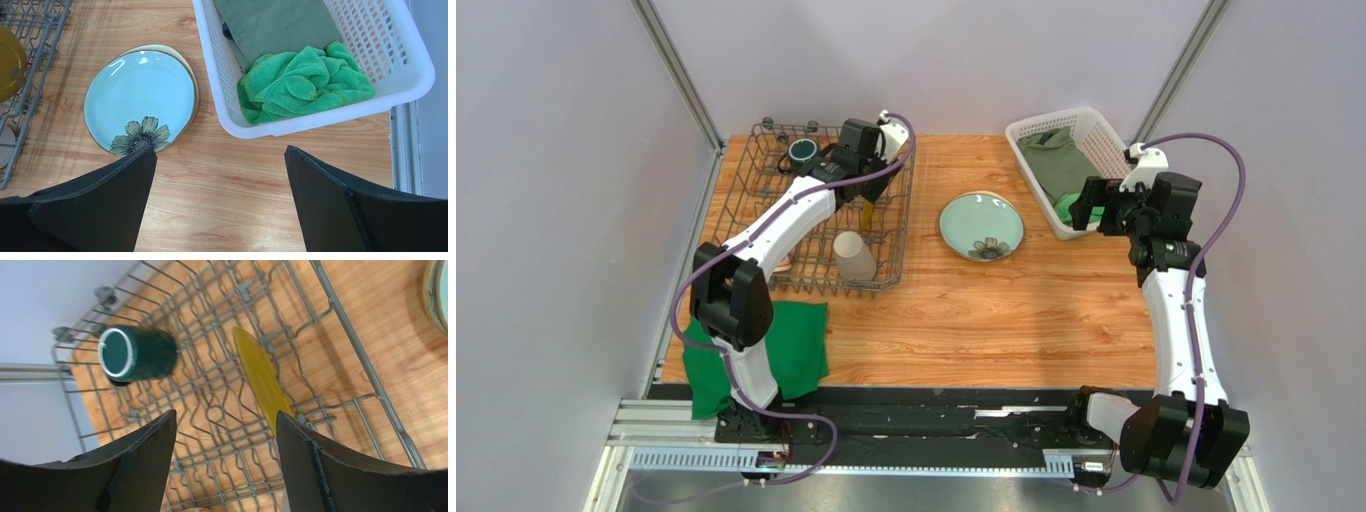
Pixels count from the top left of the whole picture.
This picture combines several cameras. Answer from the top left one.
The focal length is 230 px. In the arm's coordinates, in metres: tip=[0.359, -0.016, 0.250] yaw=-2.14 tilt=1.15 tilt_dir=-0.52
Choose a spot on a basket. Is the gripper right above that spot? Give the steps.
Basket: pixel (415, 79)
Going straight down, the gripper lands at: (238, 173)
Offset right in the image ≈ 0.225 m
Offset up in the image ≈ 0.101 m
Image right, in the arm's axes = (cos(yaw), sin(yaw)) = (cos(-2.14), sin(-2.14)) = (-0.539, -0.842)
Image up, in the arm's axes = (-sin(yaw), cos(yaw)) = (0.842, -0.539)
Move = offset right × image right + offset up × image up = 0.225 × (-0.539, -0.842) + 0.101 × (0.842, -0.539) = (-0.036, -0.244) m
Target = tip + move = (0.359, -0.016) + (-0.036, -0.244) = (0.323, -0.260) m
Length of the move = √((-0.036)² + (-0.244)²) = 0.247 m
Lined up (within 0.02 m)? 0.247 ≥ 0.02, so no
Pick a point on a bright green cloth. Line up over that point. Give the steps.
Bright green cloth: pixel (305, 79)
Going straight down, the gripper lands at: (238, 173)
Offset right in the image ≈ 0.096 m
Offset up in the image ≈ 0.113 m
Image right, in the arm's axes = (cos(yaw), sin(yaw)) = (cos(-2.14), sin(-2.14)) = (-0.539, -0.842)
Image up, in the arm's axes = (-sin(yaw), cos(yaw)) = (0.842, -0.539)
Move = offset right × image right + offset up × image up = 0.096 × (-0.539, -0.842) + 0.113 × (0.842, -0.539) = (0.043, -0.142) m
Target = tip + move = (0.359, -0.016) + (0.043, -0.142) = (0.402, -0.158) m
Length of the move = √(0.043² + (-0.142)²) = 0.148 m
Lined up already (within 0.02 m)? 0.148 ≥ 0.02, so no
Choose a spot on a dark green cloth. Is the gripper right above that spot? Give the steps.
Dark green cloth: pixel (273, 26)
Going straight down, the gripper lands at: (238, 173)
Offset right in the image ≈ 0.068 m
Offset up in the image ≈ 0.231 m
Image right, in the arm's axes = (cos(yaw), sin(yaw)) = (cos(-2.14), sin(-2.14)) = (-0.539, -0.842)
Image up, in the arm's axes = (-sin(yaw), cos(yaw)) = (0.842, -0.539)
Move = offset right × image right + offset up × image up = 0.068 × (-0.539, -0.842) + 0.231 × (0.842, -0.539) = (0.158, -0.182) m
Target = tip + move = (0.359, -0.016) + (0.158, -0.182) = (0.517, -0.198) m
Length of the move = √(0.158² + (-0.182)²) = 0.241 m
Lined up (within 0.02 m)? 0.241 ≥ 0.02, so no
